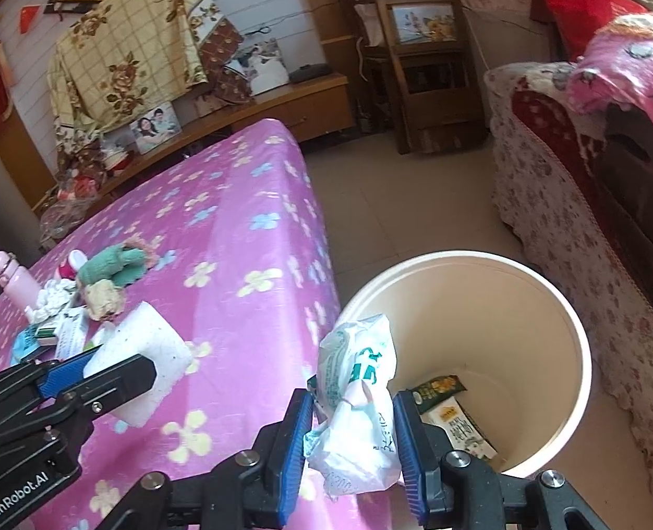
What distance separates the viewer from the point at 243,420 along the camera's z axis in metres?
0.189

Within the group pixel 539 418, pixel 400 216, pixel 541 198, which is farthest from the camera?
pixel 400 216

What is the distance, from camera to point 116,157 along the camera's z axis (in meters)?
1.361

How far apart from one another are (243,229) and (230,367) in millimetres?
187

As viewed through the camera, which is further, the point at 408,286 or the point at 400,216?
the point at 400,216

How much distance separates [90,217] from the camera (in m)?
1.330

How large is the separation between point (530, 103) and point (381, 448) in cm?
62.3

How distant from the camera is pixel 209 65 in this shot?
116.6 cm

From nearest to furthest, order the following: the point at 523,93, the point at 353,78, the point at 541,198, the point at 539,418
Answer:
the point at 539,418 → the point at 523,93 → the point at 541,198 → the point at 353,78

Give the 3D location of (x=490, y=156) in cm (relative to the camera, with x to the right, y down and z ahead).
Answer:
(69.0, -49.8, 120.8)

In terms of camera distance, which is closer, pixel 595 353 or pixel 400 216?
pixel 595 353

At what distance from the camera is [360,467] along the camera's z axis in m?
0.080

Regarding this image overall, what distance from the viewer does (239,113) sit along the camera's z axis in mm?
1301

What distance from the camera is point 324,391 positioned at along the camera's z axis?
4.24 inches

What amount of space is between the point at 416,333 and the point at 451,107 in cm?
113.3

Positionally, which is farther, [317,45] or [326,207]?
[317,45]

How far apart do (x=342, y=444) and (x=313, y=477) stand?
0.106m

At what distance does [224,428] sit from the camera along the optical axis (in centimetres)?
18.8

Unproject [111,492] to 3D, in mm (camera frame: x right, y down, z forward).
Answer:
(-180, 171, 164)

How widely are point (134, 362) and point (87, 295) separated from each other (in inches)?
11.44

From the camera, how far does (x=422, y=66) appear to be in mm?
1202

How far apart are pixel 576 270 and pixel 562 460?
0.376 m

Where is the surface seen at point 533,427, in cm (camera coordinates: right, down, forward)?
(27.0, 20.4, 31.4)
